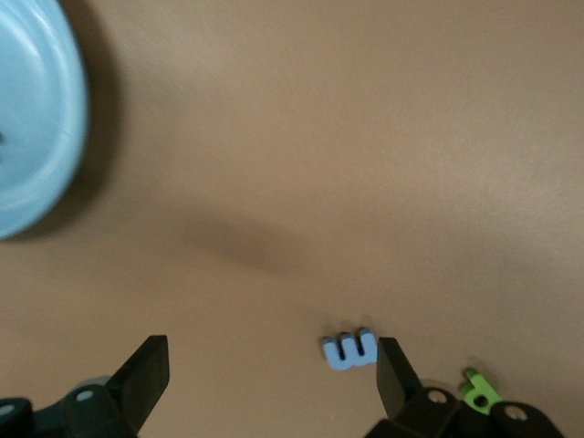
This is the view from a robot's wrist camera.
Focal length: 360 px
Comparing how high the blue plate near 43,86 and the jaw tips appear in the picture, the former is higher.
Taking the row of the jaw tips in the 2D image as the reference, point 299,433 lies below it.
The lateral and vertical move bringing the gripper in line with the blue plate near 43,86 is 15 cm to the left and 14 cm up.
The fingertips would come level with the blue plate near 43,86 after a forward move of 7 cm.
